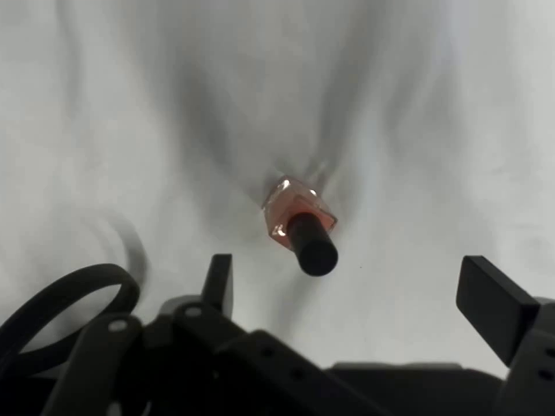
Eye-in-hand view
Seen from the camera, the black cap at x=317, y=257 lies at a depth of 18.2 cm.
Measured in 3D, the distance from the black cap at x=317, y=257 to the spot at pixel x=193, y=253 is 10.3 cm.
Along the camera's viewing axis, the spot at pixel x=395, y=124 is 24.7 cm out.
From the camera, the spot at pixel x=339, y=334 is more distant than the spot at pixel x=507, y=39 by 5.2 cm.
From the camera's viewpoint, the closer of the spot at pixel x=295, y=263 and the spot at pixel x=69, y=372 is the spot at pixel x=69, y=372.
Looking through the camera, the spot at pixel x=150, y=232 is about 25.1 cm away.
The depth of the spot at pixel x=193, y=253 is 25.9 cm.
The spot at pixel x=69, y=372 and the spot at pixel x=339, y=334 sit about 22.5 cm from each other.
